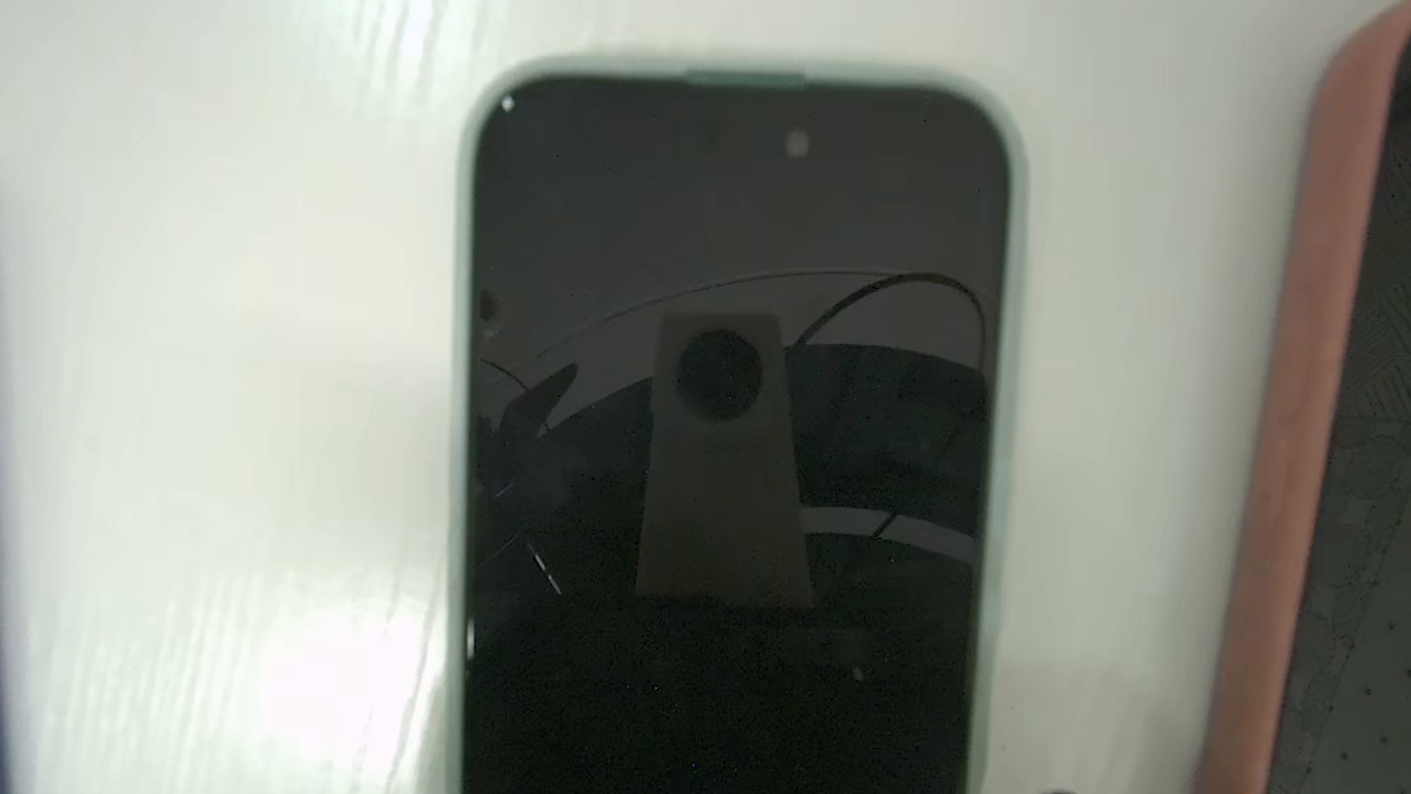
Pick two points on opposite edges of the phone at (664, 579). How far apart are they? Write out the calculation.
Physical span ≈ 7.0 cm
Opposite edges: (463, 575), (978, 586)
Span in pixels = sqrt((978 - 463)^2 + (586 - 575)^2) = 515 px
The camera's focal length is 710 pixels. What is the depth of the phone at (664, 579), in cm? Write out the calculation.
Distance from the camera = focal length * physical span / span in pixels = 710 * 7.0 / 515 = 9.7 cm
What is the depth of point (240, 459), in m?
0.104
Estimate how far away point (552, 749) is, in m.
0.099
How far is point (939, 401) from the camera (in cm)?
9.5
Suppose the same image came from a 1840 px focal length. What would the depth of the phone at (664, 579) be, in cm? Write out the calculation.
Distance from the camera = focal length * physical span / span in pixels = 1840 * 7.0 / 515 = 25.0 cm
